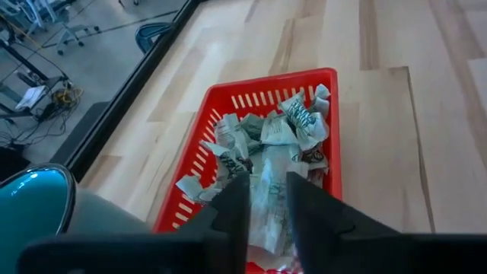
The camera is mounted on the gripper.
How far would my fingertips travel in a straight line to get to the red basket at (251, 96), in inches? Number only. 5.0
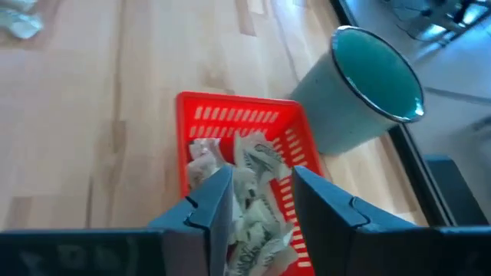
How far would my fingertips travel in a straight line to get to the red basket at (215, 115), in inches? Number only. 4.4
